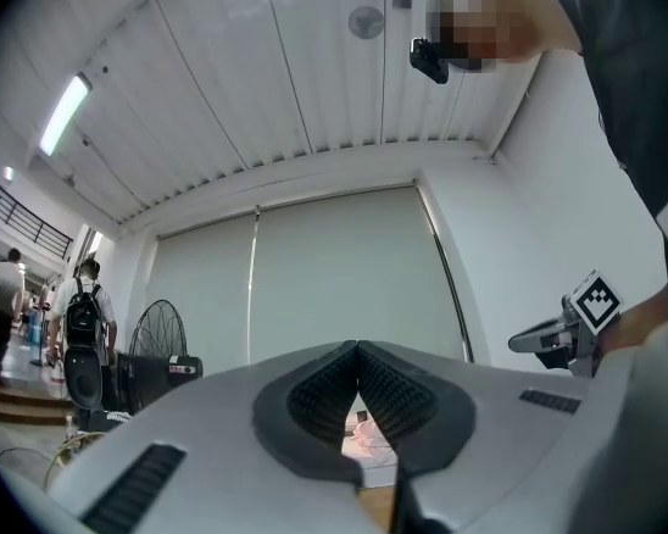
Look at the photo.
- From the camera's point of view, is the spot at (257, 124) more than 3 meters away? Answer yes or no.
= no
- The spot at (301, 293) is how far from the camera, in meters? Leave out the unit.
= 1.460
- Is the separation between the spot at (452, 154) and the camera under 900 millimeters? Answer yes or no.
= no
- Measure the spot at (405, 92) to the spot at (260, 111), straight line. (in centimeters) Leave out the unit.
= 119.1
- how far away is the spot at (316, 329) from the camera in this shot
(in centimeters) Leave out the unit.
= 134.6
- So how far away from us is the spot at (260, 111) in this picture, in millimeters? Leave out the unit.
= 1157
